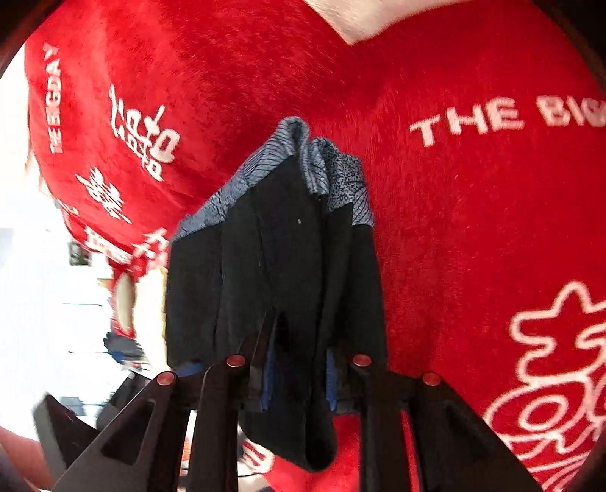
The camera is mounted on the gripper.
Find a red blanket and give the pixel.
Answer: (454, 208)
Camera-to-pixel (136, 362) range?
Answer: It's about 291.5 cm away.
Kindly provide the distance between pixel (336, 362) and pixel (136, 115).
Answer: They're about 30.8 cm apart.
